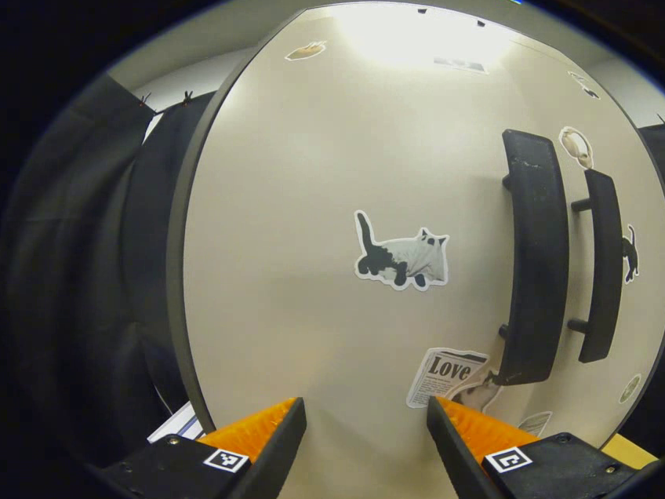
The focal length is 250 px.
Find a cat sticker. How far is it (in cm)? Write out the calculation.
Position in the image: (405, 258)
Edge pixels: (359, 245), (448, 269)
Size in pixels = sqrt((448 - 359)^2 + (269 - 245)^2) = 92 px
Physical size ≈ 5.1 cm
Distance from the camera = focal length * physical size / size in pixels = 250 * 5.1 / 92 = 13.9 cm
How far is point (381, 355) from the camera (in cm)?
14.0
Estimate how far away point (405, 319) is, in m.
0.14
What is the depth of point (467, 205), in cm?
13.1
